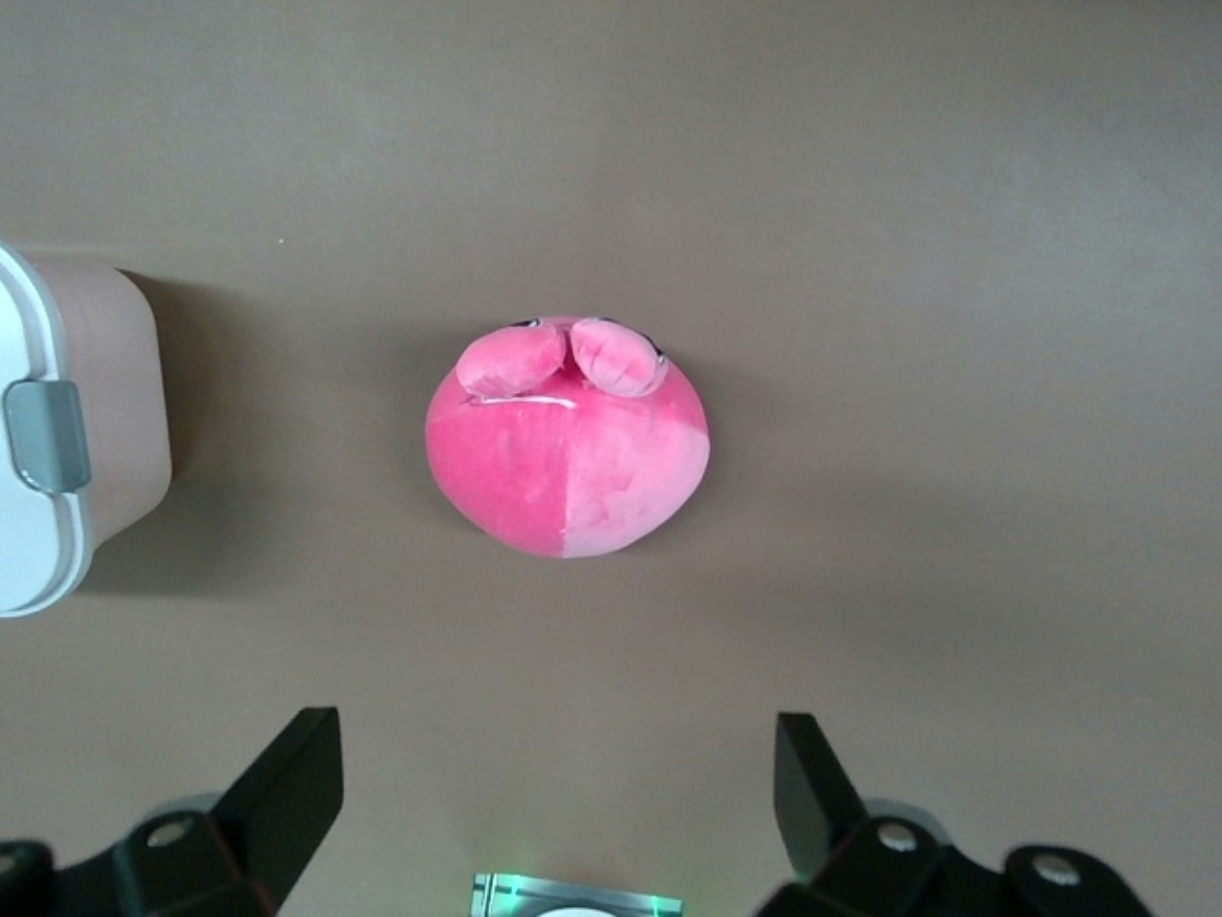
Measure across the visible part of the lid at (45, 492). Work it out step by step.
Actual size: about 19.2 cm
Opposite edges: (45, 289), (45, 606)
Size in the image = 606 - 289 = 317 px
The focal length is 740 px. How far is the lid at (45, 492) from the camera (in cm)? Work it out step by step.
Distance from the camera = focal length * actual size / size in the image = 740 * 19.2 / 317 = 44.8 cm
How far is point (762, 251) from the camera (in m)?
0.530
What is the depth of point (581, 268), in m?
0.535
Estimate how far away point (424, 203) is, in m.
0.525
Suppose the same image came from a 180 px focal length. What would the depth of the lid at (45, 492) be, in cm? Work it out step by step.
Distance from the camera = focal length * actual size / size in the image = 180 * 19.2 / 317 = 10.9 cm
